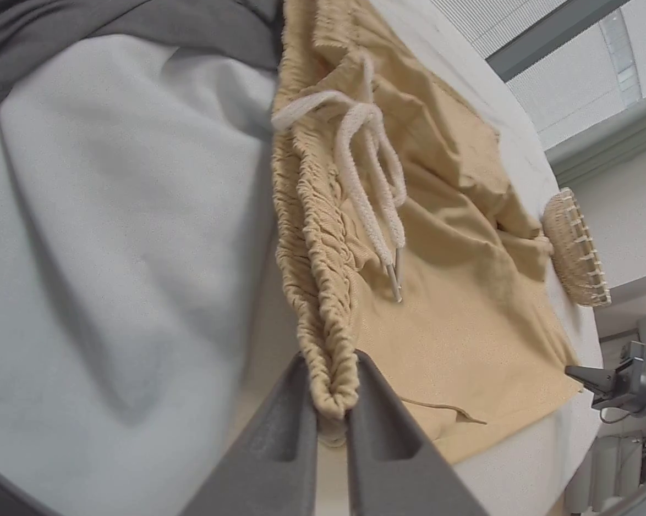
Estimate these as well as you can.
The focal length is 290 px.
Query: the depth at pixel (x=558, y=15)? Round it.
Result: Roughly 75 cm from the viewpoint.
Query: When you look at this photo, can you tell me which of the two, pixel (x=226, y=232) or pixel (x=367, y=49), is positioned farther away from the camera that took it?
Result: That would be pixel (x=367, y=49).
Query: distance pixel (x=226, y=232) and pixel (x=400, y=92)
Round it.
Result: They're about 13 cm apart.
